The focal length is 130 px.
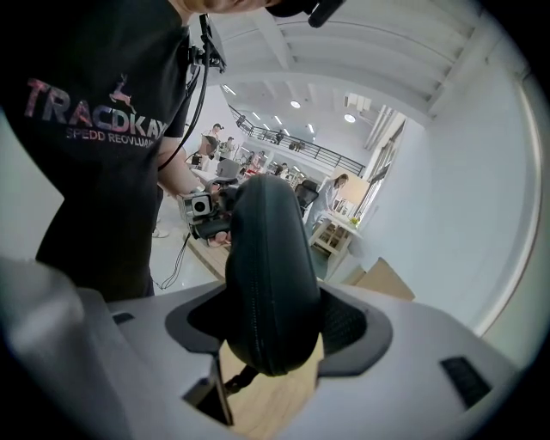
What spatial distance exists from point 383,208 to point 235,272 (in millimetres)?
2258

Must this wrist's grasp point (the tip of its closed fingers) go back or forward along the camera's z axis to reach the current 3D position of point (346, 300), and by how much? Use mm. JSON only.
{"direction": "back", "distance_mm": 42}

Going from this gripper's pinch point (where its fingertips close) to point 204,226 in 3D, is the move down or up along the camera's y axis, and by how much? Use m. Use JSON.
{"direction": "up", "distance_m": 0.037}

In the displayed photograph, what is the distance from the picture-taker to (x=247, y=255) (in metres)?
0.09

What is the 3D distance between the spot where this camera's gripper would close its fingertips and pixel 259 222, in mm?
51

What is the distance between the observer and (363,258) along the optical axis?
1322 millimetres

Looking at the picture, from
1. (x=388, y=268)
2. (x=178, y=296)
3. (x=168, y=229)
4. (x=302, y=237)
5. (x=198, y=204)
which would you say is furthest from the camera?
(x=168, y=229)

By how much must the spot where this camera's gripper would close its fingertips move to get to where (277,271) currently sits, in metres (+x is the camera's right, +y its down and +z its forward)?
(0.009, -0.018, -0.027)

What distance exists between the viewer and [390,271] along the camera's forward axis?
732 millimetres

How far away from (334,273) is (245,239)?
5.612ft

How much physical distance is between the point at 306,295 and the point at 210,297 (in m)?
0.06

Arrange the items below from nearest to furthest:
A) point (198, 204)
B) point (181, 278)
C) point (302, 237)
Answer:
point (302, 237) → point (198, 204) → point (181, 278)

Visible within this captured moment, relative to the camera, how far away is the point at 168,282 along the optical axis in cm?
88.6

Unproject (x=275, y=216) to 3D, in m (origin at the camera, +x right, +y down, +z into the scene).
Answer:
(0.001, 0.000, 0.097)

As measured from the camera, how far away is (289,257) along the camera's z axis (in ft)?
0.28

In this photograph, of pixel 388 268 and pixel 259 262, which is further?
pixel 388 268

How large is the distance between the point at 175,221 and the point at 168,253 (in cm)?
57.0

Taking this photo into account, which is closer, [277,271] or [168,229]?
[277,271]

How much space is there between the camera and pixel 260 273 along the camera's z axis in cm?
7.8

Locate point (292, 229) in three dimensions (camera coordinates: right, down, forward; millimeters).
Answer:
(14, 10, 97)

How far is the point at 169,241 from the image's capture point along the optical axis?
3.999 ft

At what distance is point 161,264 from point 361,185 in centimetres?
395.1

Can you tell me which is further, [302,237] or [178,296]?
[302,237]

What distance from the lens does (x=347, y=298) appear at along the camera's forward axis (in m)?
0.07

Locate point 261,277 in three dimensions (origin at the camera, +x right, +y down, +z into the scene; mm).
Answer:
(-8, 38, 77)

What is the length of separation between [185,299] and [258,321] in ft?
0.15

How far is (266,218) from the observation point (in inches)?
3.75
